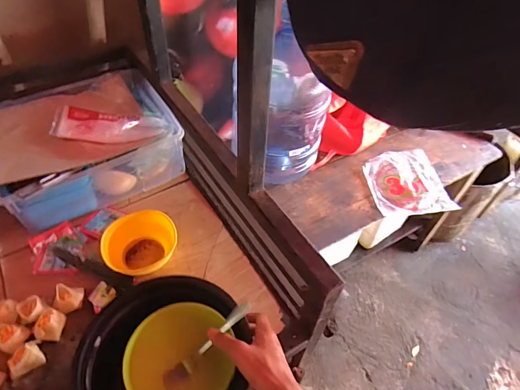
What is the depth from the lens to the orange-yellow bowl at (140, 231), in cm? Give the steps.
Edge pixels: (99, 241), (177, 241)
Actual span across the view ≈ 14.5 cm
Span in the image = 177 − 99 = 78 px
Focal length ≈ 370 px
Depth = focal length × actual span / span in the image = 370 × 14.5 / 78 = 68.8 cm
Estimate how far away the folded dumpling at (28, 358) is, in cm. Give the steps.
Edge pixels: (9, 376), (45, 356)
Actual span across the view ≈ 6.0 cm
Span in the image = √((45 − 9)² + (376 − 356)²) = 41 px
Depth = focal length × actual span / span in the image = 370 × 6.0 / 41 = 54.1 cm
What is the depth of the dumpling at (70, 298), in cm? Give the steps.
Edge pixels: (54, 297), (82, 303)
Actual span across the view ≈ 4.8 cm
Span in the image = √((82 − 54)² + (303 − 297)²) = 29 px
Depth = focal length × actual span / span in the image = 370 × 4.8 / 29 = 61.2 cm
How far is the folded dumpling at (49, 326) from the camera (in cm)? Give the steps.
Edge pixels: (53, 308), (40, 341)
Actual span across the view ≈ 5.6 cm
Span in the image = √((53 − 40)² + (341 − 308)²) = 35 px
Depth = focal length × actual span / span in the image = 370 × 5.6 / 35 = 59.2 cm
